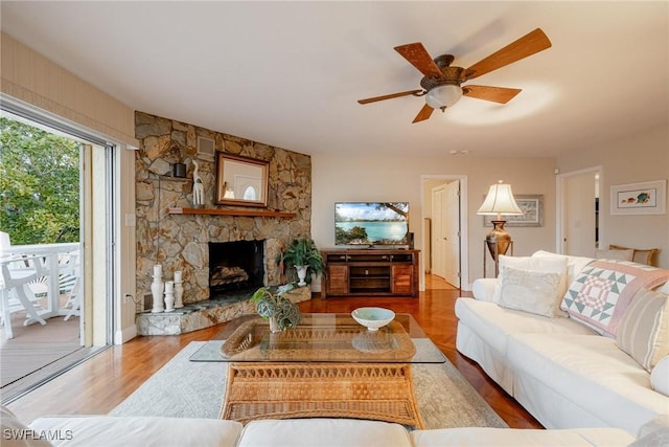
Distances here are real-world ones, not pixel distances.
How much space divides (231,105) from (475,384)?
302 centimetres

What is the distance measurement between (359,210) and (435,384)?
2.97 m

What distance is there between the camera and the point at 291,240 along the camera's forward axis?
179 inches

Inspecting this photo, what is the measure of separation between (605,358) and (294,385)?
5.27 ft

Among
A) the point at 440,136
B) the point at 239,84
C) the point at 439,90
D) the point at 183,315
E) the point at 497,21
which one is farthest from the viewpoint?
the point at 440,136

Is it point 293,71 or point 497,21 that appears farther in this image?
point 293,71

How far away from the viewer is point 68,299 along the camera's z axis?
143 inches

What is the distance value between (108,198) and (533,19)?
3.45 metres

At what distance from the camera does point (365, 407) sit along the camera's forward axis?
160 cm

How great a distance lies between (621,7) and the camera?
1.52 metres

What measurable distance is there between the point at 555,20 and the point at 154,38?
89.1 inches

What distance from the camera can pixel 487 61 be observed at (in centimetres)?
167

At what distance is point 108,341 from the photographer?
2.70m

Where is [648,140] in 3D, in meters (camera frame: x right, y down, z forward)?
(3.74, -0.98, 3.52)

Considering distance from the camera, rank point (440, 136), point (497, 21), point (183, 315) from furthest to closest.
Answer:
point (440, 136), point (183, 315), point (497, 21)

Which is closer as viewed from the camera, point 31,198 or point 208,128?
point 31,198

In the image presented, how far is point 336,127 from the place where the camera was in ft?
11.0

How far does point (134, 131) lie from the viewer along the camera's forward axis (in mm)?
2895

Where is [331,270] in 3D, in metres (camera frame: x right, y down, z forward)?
(-0.04, 0.71, 4.45)

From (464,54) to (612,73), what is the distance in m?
1.23

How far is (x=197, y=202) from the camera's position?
330 centimetres

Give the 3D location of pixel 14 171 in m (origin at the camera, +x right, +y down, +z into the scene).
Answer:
(-2.61, -0.43, 2.41)

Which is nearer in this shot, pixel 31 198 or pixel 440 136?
pixel 31 198
